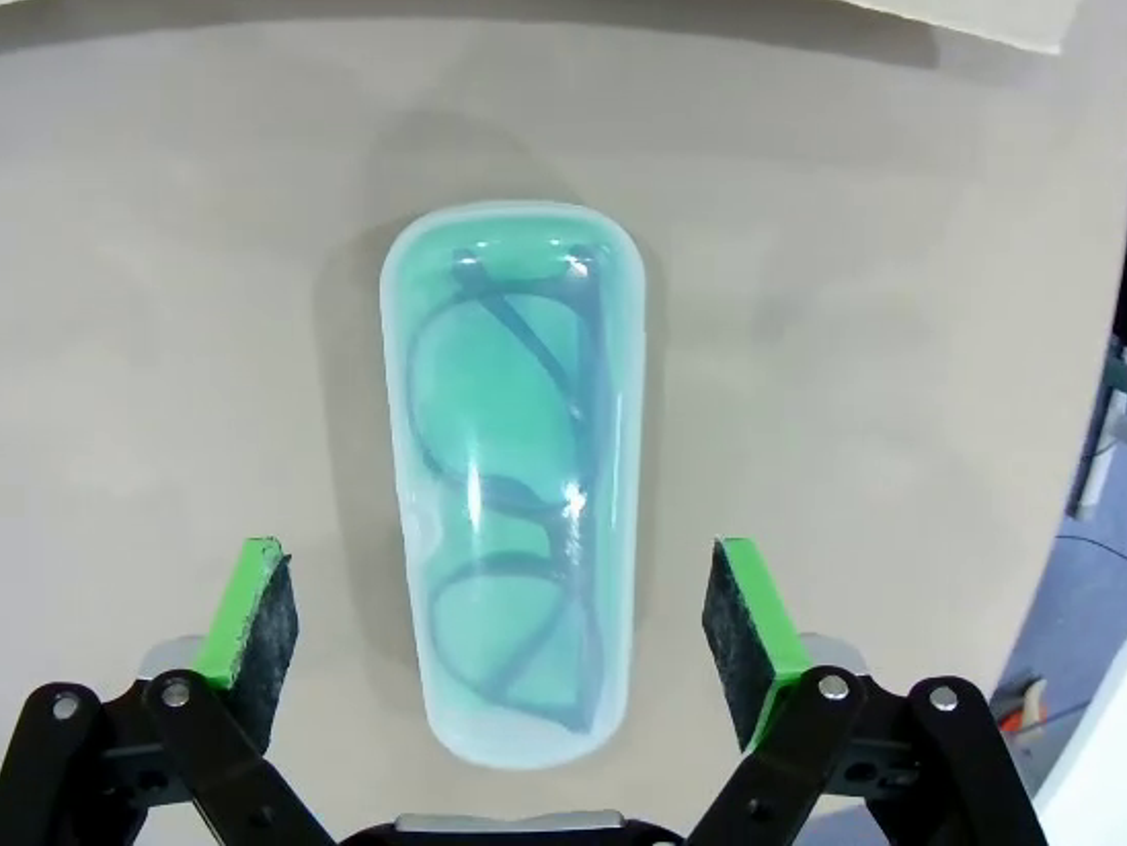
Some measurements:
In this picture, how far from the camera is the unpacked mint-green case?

19.0cm

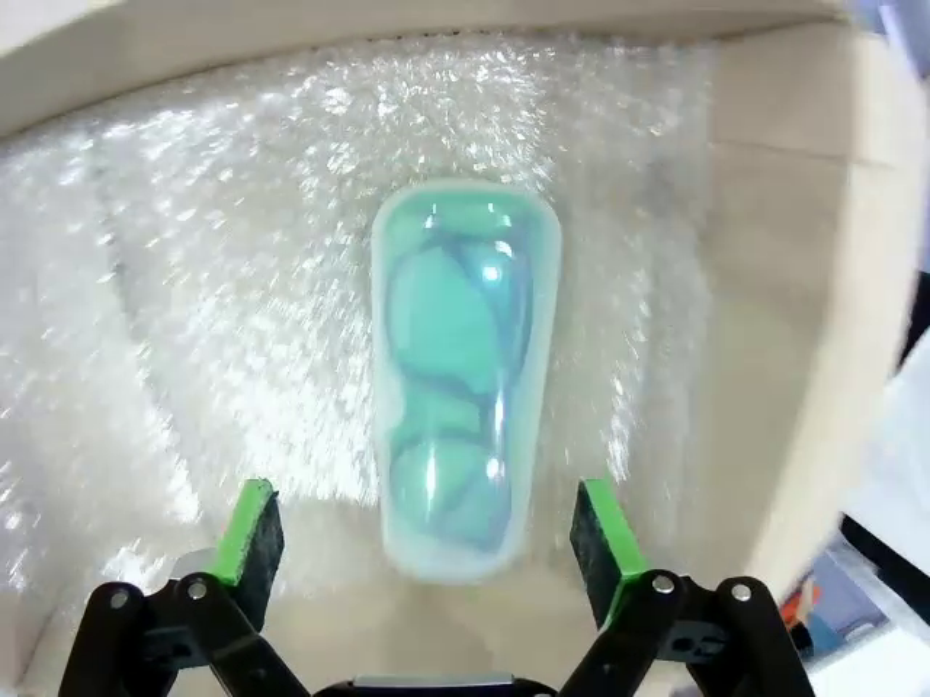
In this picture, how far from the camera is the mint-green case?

18.0cm

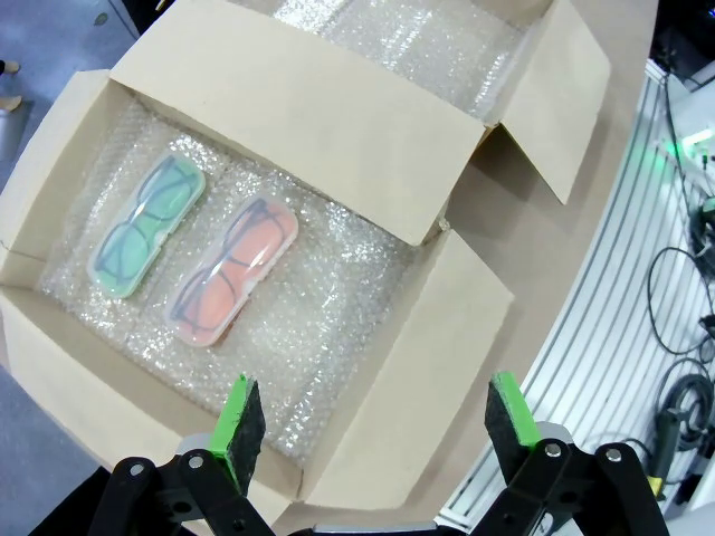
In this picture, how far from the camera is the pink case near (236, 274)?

39.4cm

